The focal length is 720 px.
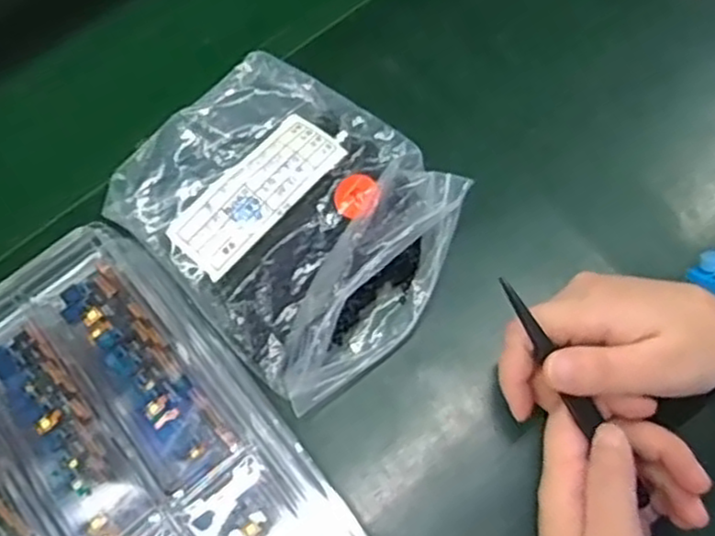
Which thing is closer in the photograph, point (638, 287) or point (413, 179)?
point (638, 287)

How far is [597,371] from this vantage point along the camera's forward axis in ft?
0.912

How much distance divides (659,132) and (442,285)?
0.155 meters

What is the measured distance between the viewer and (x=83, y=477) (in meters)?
0.335

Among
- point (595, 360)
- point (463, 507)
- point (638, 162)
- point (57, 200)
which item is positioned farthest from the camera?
point (57, 200)

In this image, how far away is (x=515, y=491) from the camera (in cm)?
35.1

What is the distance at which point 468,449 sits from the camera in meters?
0.357

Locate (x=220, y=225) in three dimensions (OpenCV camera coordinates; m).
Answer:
(-0.070, -0.023, 0.380)

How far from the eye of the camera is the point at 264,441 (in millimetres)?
337

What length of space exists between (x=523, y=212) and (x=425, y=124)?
78 mm

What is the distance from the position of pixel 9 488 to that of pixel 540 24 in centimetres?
36.7

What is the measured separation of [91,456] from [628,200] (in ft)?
0.970

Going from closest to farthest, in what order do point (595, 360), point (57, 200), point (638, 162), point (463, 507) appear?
point (595, 360) → point (463, 507) → point (638, 162) → point (57, 200)

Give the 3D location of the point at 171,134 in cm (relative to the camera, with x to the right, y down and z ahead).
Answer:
(-9.7, -7.1, 38.3)

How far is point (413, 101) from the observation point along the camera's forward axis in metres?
0.418

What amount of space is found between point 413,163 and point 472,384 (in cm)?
11.9

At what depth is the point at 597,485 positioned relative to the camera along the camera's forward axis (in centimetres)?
27.7

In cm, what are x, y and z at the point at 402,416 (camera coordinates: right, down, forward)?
(2.3, 7.3, 36.4)

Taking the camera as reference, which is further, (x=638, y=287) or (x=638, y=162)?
(x=638, y=162)

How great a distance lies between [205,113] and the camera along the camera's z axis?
398 millimetres

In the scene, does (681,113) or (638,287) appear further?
(681,113)

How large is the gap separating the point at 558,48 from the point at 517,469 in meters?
0.242

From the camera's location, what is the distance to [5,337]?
360 mm
